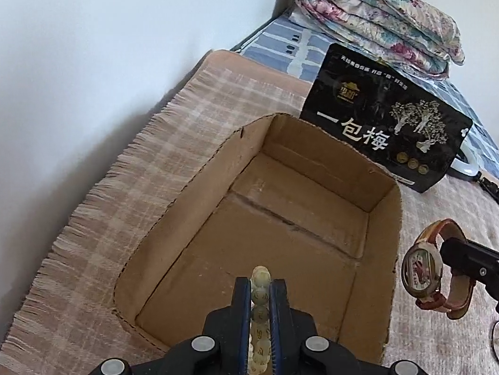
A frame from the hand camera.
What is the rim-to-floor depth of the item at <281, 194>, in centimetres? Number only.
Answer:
5.5
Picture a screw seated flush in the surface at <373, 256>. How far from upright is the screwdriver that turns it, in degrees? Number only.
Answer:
81
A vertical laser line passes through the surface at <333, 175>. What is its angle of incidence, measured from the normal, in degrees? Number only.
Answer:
80
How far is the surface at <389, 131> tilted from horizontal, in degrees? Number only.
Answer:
77
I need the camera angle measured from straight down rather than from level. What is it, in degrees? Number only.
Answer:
44
